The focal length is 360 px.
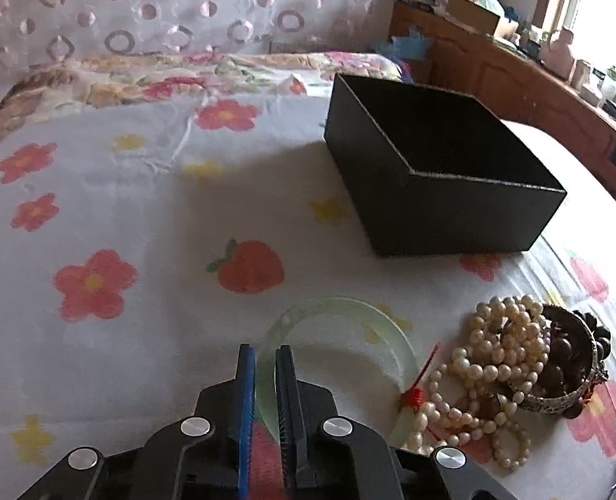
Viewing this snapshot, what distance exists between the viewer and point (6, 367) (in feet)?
0.367

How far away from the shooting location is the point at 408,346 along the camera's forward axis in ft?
0.507

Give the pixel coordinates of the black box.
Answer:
[438,171]

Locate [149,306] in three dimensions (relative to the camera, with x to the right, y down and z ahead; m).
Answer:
(-0.070, 0.025, 0.150)

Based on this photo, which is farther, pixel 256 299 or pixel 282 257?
pixel 282 257

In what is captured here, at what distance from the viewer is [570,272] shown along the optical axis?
0.725ft

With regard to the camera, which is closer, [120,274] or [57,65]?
[120,274]

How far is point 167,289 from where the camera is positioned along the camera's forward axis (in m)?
0.158

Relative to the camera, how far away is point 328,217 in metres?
0.210

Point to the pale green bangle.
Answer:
(346, 337)

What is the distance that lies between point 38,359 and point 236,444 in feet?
0.362

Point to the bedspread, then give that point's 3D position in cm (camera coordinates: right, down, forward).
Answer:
[125,195], at (-10.9, -3.4, 19.7)

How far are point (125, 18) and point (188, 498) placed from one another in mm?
1996

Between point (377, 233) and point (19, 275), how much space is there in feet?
0.628

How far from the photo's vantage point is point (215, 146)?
0.244 meters

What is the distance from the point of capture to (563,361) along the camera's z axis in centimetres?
13.9

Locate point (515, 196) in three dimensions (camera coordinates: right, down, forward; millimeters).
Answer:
(114, -30, 174)

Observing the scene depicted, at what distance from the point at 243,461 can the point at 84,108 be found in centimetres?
97.1

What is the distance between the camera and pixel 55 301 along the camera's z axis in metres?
0.140

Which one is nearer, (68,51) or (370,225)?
(370,225)
